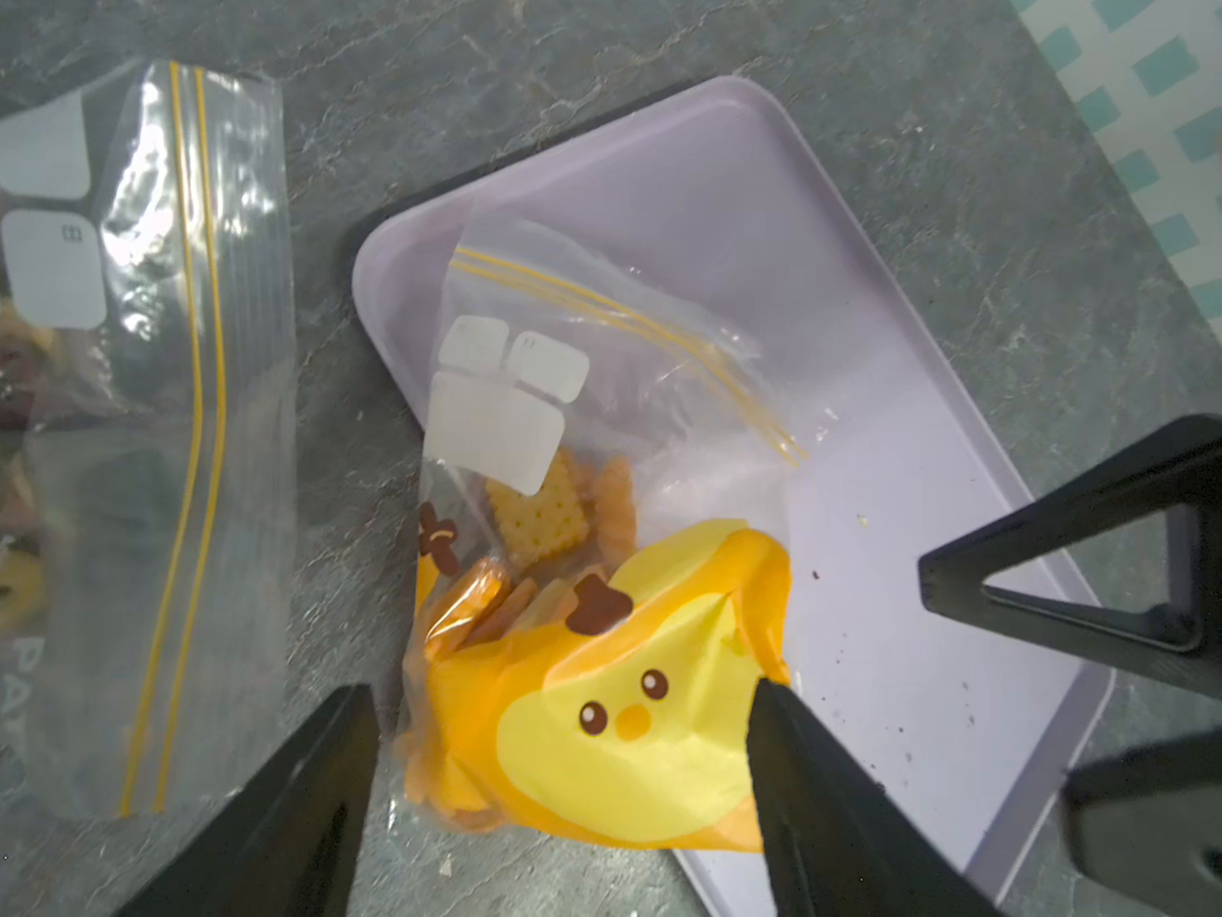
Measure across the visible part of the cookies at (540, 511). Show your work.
True size ≈ 3.2 cm
Endpoints: (497, 530), (581, 494)
Apparent size = √((581 − 497)² + (530 − 494)²) = 91 px
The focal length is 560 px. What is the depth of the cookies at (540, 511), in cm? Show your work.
Distance = focal length × true size ÷ apparent size = 560 × 3.2 ÷ 91 = 19.7 cm
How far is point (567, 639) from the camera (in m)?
0.15
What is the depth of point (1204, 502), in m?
0.14
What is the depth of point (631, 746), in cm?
14.6
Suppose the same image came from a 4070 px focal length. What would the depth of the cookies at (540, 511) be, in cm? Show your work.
Distance = focal length × true size ÷ apparent size = 4070 × 3.2 ÷ 91 = 143.1 cm
